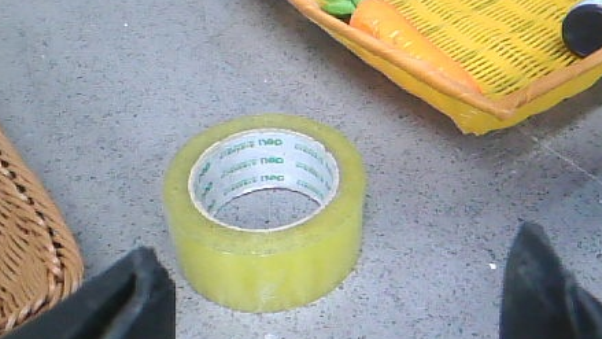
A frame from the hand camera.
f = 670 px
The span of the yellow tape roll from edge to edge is 10.1 cm.
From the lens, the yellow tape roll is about 33.9 cm away.
